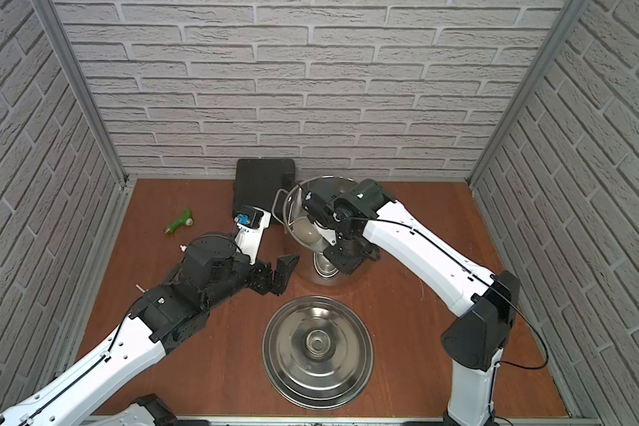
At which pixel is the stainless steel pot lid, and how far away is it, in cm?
(318, 350), 85.8 cm
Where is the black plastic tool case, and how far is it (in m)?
(257, 182), 1.153 m
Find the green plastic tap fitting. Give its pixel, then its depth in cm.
(185, 218), 110.7 cm
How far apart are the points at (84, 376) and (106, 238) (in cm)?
74.5
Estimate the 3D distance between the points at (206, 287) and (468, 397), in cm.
46.0
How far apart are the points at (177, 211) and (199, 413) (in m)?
0.581
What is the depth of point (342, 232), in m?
0.604
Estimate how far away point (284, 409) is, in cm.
79.8
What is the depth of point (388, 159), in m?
1.211
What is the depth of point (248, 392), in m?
0.818
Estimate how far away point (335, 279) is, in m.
0.975
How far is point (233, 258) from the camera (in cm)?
52.3
